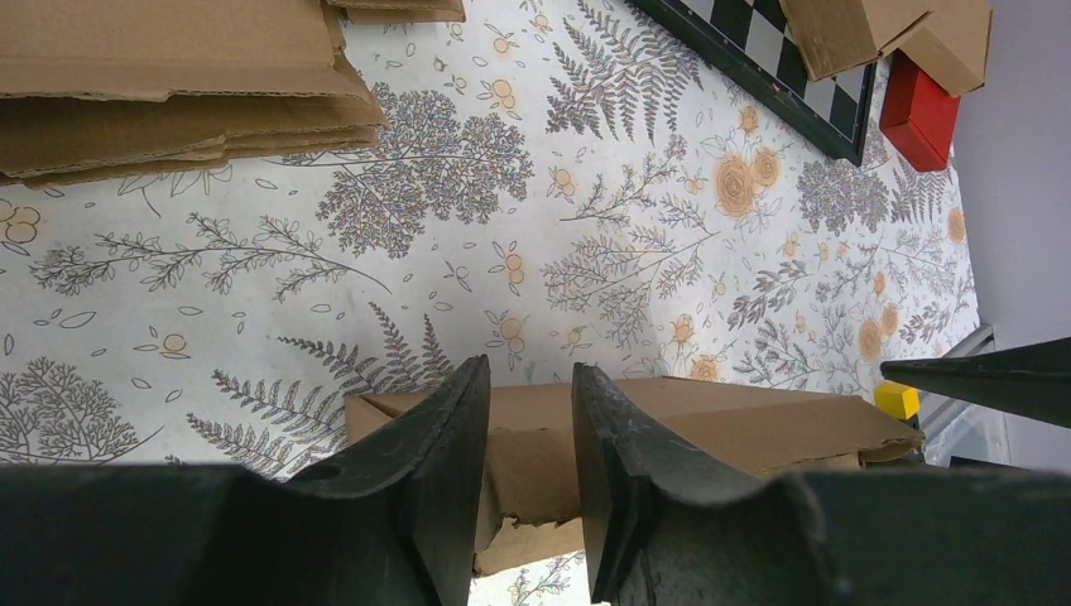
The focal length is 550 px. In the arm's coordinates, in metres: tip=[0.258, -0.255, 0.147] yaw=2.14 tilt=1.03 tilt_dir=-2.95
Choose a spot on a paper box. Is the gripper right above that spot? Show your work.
Paper box: pixel (849, 32)
Spot straight below the gripper: (386, 358)
Offset right in the image ≈ 0.298 m
Offset up in the image ≈ 0.225 m
Image right, in the arm's axes = (cos(yaw), sin(yaw)) = (cos(2.14), sin(2.14)) = (-0.539, 0.842)
Image up, in the arm's axes = (-sin(yaw), cos(yaw)) = (-0.842, -0.539)
Move = offset right · image right + offset up · image up = 0.298 · (-0.539, 0.842) + 0.225 · (-0.842, -0.539) = (-0.350, 0.130) m
New position = tip + move = (0.258, -0.255) + (-0.350, 0.130) = (-0.092, -0.125) m
Length of the move = √((-0.350)² + 0.130²) = 0.373 m
Lined up (within 0.02 m)? 0.373 ≥ 0.02, so no
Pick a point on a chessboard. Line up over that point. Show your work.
Chessboard: pixel (734, 30)
Spot straight below the gripper: (386, 358)
Offset right in the image ≈ 0.224 m
Offset up in the image ≈ 0.221 m
Image right, in the arm's axes = (cos(yaw), sin(yaw)) = (cos(2.14), sin(2.14)) = (-0.539, 0.842)
Image up, in the arm's axes = (-sin(yaw), cos(yaw)) = (-0.842, -0.539)
Move = offset right · image right + offset up · image up = 0.224 · (-0.539, 0.842) + 0.221 · (-0.842, -0.539) = (-0.307, 0.069) m
New position = tip + move = (0.258, -0.255) + (-0.307, 0.069) = (-0.049, -0.186) m
Length of the move = √((-0.307)² + 0.069²) = 0.315 m
Lined up before the move (within 0.02 m)? 0.315 ≥ 0.02, so no
